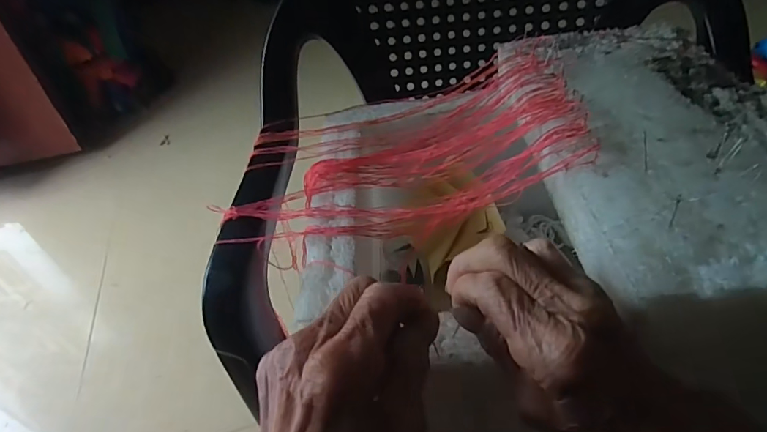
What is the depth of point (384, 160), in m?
0.33
